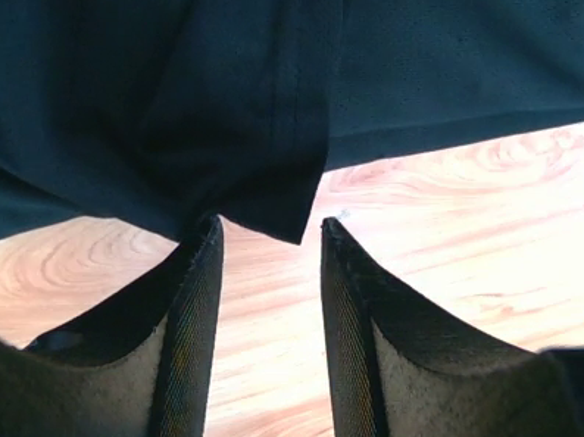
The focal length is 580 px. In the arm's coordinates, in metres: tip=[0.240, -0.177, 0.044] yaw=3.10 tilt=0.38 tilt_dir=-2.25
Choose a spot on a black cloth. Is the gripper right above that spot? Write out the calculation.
Black cloth: pixel (144, 12)
Spot straight below the gripper: (258, 200)
Error right in the picture ≈ -0.025 m
Error up in the picture ≈ 0.052 m
Picture right, in the arm's axes = (cos(yaw), sin(yaw)) = (cos(3.10), sin(3.10)) = (-0.999, 0.042)
Picture up, in the arm's axes = (-sin(yaw), cos(yaw)) = (-0.042, -0.999)
Move = error right * picture right + error up * picture up = -0.025 * (-0.999, 0.042) + 0.052 * (-0.042, -0.999) = (0.023, -0.053) m
Target = tip + move = (0.240, -0.177) + (0.023, -0.053) = (0.263, -0.230) m
Distance to move = sqrt(0.023^2 + (-0.053)^2) = 0.058 m
Lined up (within 0.02 m)? 0.058 >= 0.02, so no
